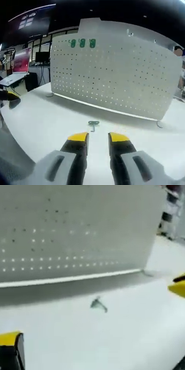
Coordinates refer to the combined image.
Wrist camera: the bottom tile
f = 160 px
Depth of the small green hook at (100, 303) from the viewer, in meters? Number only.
0.419

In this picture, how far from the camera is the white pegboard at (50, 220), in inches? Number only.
14.3

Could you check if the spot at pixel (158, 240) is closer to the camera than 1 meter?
no

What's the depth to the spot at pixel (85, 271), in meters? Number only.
0.512

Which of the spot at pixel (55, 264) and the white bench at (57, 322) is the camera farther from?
spot at pixel (55, 264)

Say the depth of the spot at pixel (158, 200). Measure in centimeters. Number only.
52.9

